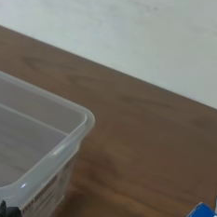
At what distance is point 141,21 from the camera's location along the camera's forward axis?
22.26 inches

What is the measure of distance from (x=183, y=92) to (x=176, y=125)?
0.10 m

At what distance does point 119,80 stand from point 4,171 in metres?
0.32

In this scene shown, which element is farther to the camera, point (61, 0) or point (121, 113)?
point (61, 0)

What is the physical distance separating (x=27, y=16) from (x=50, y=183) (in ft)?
1.62

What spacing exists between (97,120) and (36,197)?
0.23 meters

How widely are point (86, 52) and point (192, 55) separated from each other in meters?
0.22

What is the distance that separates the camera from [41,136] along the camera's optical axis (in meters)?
0.31

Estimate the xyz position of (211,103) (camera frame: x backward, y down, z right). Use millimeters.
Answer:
(-564, -10, 199)

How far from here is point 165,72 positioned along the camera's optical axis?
22.81 inches

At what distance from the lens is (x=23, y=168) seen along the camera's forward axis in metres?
0.33

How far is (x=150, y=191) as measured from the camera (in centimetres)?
35.4

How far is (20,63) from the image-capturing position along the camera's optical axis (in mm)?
565

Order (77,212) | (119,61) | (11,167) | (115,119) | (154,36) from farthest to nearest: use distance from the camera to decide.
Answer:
(119,61) → (154,36) → (115,119) → (11,167) → (77,212)

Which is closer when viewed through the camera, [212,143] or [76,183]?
[76,183]

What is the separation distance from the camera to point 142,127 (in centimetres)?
47.2

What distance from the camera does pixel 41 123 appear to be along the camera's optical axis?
1.000ft

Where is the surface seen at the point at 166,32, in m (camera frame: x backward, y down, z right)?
(-0.551, -0.140, 0.107)

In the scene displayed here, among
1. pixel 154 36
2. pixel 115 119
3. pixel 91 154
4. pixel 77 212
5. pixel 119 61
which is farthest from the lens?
pixel 119 61

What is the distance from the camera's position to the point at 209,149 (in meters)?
0.46

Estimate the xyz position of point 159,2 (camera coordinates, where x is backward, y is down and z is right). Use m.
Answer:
(-0.537, -0.188, 0.092)

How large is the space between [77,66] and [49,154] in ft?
1.30

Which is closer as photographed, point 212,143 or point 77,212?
point 77,212
